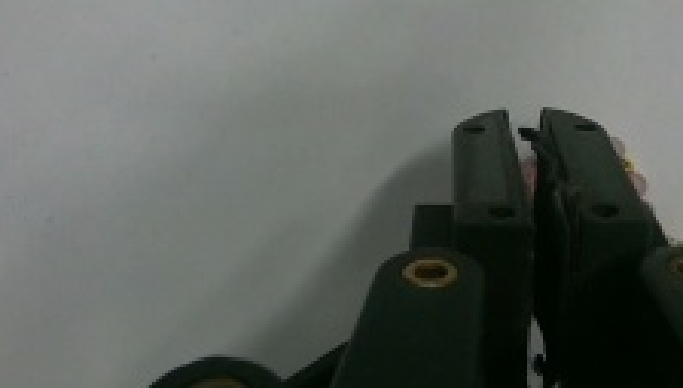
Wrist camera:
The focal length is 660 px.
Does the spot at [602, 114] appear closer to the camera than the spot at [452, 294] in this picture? No.
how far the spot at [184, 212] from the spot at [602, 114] The distance is about 0.075 meters.
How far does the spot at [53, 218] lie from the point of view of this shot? The camera is 0.124 meters from the spot at [53, 218].
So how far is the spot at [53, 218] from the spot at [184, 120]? 0.027 meters
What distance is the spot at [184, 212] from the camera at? The depth is 0.120 meters.
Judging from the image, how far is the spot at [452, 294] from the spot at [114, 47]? Just about 0.090 meters.
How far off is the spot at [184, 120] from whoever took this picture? It's about 0.125 meters away.
